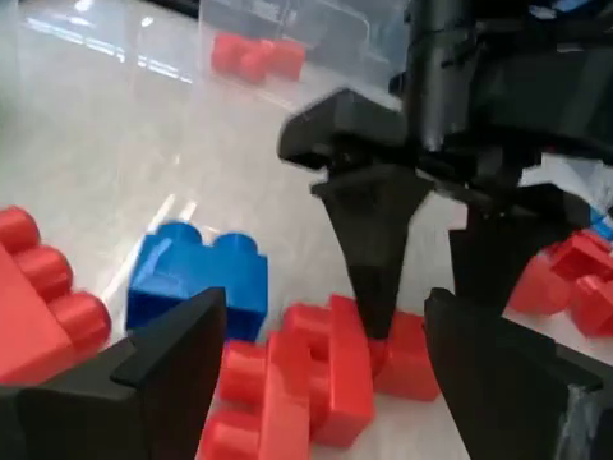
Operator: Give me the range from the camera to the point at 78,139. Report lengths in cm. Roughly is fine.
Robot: I'd estimate 28 centimeters.
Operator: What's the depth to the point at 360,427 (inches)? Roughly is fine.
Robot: Maybe 7 inches.
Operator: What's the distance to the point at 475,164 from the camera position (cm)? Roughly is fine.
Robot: About 21 centimeters.
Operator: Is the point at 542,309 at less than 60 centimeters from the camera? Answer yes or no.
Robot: yes
